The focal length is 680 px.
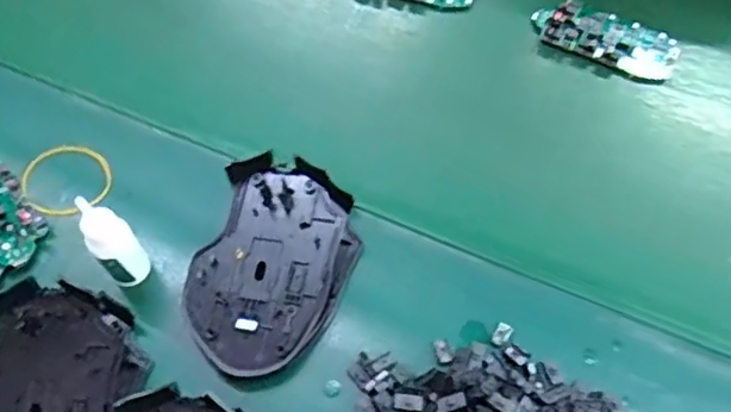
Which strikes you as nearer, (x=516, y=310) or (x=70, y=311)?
(x=70, y=311)

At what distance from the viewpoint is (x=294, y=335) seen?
352 millimetres

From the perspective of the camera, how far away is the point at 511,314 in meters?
0.375

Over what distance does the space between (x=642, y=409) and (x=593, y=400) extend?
2.5 centimetres

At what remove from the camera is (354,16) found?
500 millimetres

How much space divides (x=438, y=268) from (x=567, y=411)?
0.103m

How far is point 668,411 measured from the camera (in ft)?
1.129

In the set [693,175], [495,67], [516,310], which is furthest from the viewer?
[495,67]

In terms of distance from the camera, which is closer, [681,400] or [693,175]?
[681,400]

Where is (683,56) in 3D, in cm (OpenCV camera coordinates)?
(21.9, -10.3, 47.1)

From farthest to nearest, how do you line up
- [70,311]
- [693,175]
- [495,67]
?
[495,67]
[693,175]
[70,311]

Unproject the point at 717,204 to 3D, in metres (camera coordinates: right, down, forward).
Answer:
(0.218, -0.001, 0.425)

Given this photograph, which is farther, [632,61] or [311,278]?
[632,61]

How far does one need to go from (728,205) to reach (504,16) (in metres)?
0.199

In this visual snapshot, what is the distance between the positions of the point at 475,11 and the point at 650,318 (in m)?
0.249

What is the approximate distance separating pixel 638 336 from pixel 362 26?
277 mm

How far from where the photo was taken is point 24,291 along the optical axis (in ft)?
1.127

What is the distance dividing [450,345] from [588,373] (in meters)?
0.072

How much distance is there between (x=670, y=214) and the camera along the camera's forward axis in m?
0.428

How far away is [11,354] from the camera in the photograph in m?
0.340

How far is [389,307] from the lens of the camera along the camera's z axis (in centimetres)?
37.4

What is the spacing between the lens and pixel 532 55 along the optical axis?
484mm

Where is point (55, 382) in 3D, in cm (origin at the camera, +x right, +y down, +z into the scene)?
(-15.2, 8.7, 33.6)
